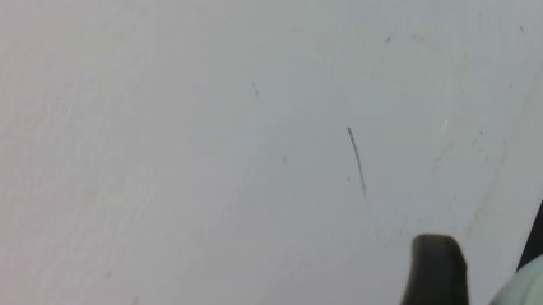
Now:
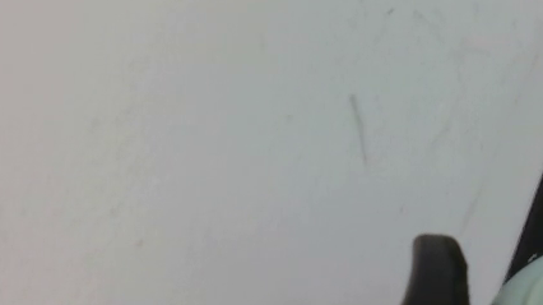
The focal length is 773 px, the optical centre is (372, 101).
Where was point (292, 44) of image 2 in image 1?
[284, 91]
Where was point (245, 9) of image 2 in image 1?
[234, 65]
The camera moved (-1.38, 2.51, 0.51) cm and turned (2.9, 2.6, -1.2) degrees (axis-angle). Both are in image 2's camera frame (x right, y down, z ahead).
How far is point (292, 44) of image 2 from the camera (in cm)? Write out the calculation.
Match in image 1: (284, 91)
Lens distortion: small
Without the rotation = (284, 91) rotated by (-2.9, -2.6, 1.2) degrees = (248, 128)
Disparity in y = 128 − 44 = 84 px
Pixels from centre = 128 − 101 = 27 px
Depth = (focal length × move down − pixels from centre × move ahead) / disparity = (773 × 2.51 − 27 × 0.51) / 84 = (1940.23 − 13.77) / 84 = 1926.46 / 84 = 22.9 cm
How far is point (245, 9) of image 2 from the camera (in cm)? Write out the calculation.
Match in image 1: (234, 65)
Lens distortion: small
Without the rotation = (234, 65) rotated by (-2.9, -2.6, 1.2) degrees = (198, 101)
Disparity in y = 101 − 9 = 92 px
Pixels from centre = 101 − 101 = 0 px
Depth = (focal length × move down − pixels from centre × move ahead) / disparity = (773 × 2.51 − 0 × 0.51) / 92 = (1940.23 − 0) / 92 = 1940.23 / 92 = 21.1 cm
